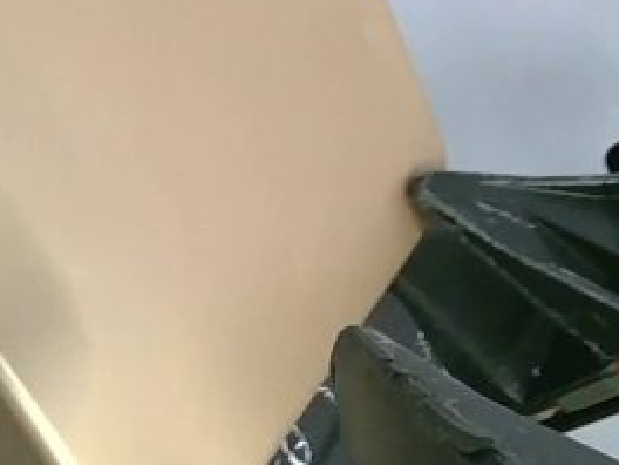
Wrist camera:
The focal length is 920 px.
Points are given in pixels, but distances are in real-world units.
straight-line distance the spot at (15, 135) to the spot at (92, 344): 4.7 centimetres
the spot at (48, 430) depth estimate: 17.8 centimetres
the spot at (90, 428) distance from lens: 18.6 centimetres
